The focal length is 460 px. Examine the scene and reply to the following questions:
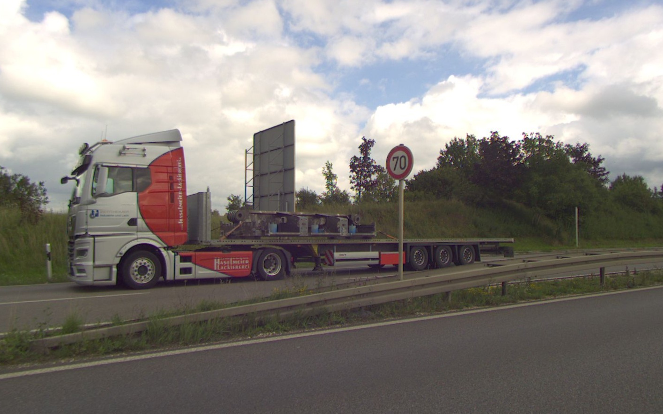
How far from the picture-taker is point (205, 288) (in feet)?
32.9

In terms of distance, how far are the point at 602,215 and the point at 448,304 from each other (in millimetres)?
55212

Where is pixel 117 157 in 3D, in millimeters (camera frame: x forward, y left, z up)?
(10795, 5200, 1145)

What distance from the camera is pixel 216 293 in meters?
9.42

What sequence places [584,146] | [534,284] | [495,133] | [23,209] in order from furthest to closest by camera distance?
[584,146]
[495,133]
[23,209]
[534,284]

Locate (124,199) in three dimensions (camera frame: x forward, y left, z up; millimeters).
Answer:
(10569, 4919, 160)

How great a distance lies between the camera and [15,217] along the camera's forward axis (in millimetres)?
17072

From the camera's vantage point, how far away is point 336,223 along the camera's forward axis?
15168 mm

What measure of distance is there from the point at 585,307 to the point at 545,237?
3703cm

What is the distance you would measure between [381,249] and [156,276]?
24.5ft

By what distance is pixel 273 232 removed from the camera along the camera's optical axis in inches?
529

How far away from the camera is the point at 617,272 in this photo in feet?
46.0

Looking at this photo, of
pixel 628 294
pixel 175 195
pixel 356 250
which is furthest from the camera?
pixel 356 250

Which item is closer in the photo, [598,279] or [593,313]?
[593,313]

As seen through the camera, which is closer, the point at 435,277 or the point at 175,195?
the point at 435,277

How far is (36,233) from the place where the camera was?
16.8 metres

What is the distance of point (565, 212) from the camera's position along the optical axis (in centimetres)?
4870

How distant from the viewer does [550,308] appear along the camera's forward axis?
8.11 m

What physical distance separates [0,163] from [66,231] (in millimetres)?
8166

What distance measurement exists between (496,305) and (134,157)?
856cm

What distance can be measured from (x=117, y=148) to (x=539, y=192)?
38.7 metres

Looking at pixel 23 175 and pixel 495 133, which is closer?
pixel 23 175

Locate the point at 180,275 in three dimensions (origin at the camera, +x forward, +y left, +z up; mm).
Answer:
(11278, 3815, -1656)
